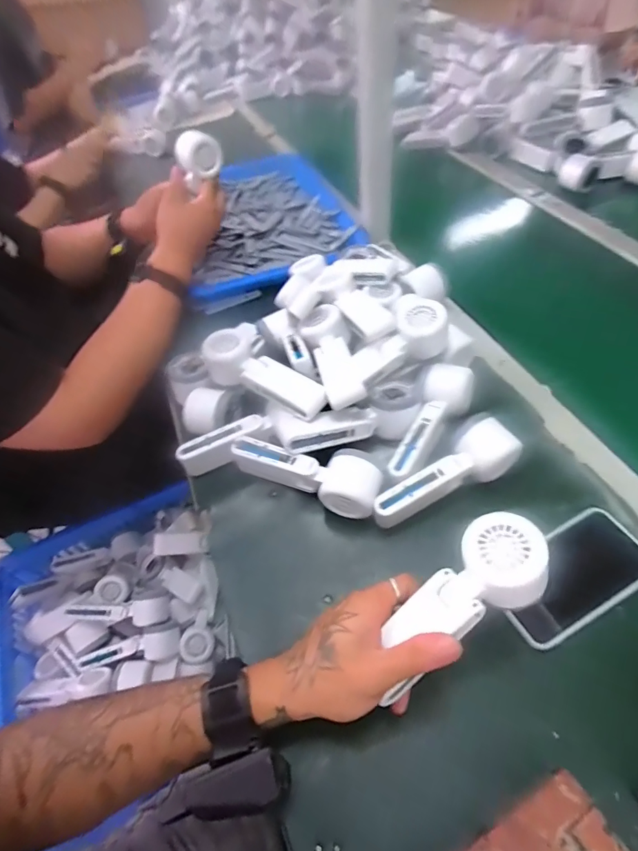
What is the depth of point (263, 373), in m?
0.483
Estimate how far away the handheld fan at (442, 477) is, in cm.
44.9
